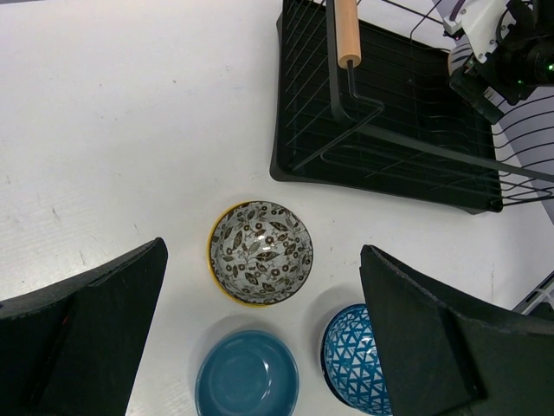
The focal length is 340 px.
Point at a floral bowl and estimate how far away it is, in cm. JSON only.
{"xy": [260, 251], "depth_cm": 42.5}
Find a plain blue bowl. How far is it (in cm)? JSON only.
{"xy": [247, 380], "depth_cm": 39.8}
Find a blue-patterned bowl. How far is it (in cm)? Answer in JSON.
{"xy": [351, 368], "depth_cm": 39.7}
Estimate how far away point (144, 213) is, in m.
0.41
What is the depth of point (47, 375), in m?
0.07
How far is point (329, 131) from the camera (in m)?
0.49
